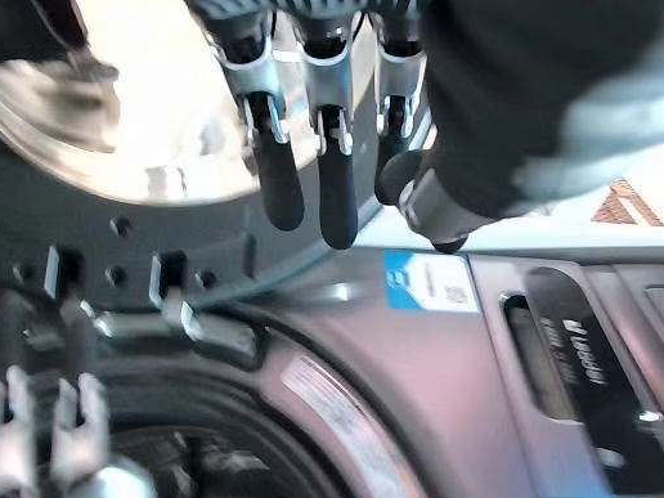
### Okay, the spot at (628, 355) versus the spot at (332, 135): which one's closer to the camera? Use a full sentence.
Of the two, the spot at (628, 355) and the spot at (332, 135), the one nearest the camera is the spot at (332, 135).

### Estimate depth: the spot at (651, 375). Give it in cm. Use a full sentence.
The camera is separated from the spot at (651, 375) by 23.6 cm.

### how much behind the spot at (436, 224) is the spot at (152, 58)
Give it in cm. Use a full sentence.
Compared with the spot at (436, 224), the spot at (152, 58) is farther from the lens by 14.3 cm.

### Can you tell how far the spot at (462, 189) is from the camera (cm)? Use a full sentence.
The spot at (462, 189) sits 8.0 cm from the camera.

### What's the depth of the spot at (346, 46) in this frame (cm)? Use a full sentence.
The camera depth at the spot at (346, 46) is 11.4 cm.

